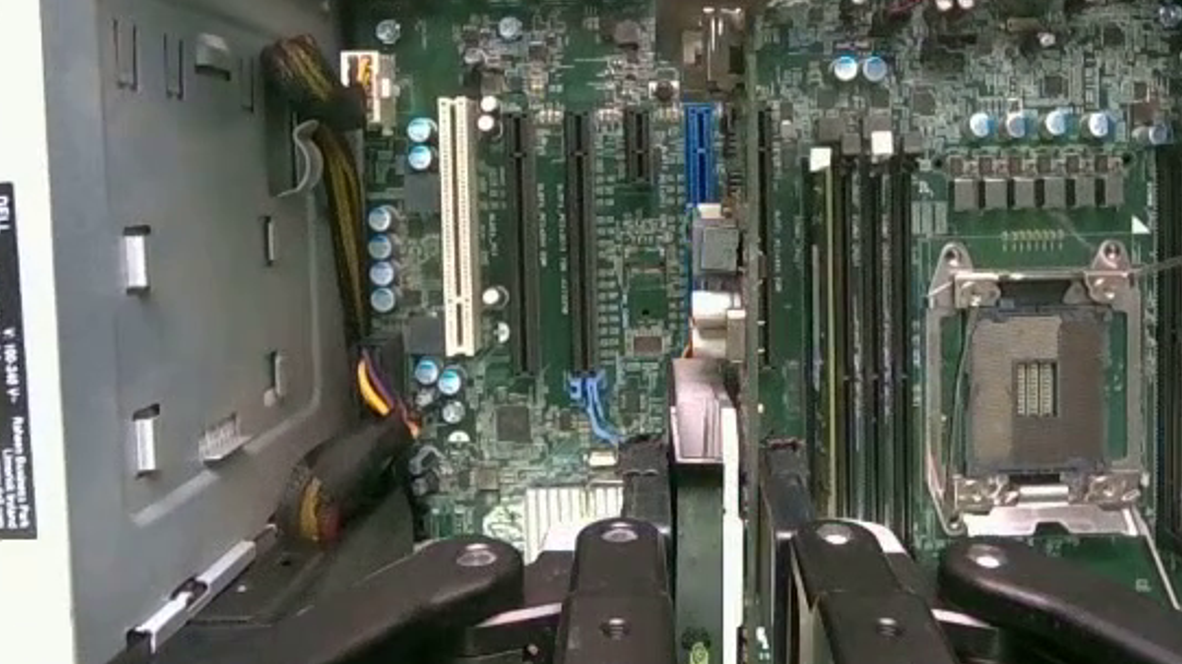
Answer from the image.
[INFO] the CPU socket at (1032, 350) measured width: 77 mm
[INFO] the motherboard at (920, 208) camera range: 302 mm
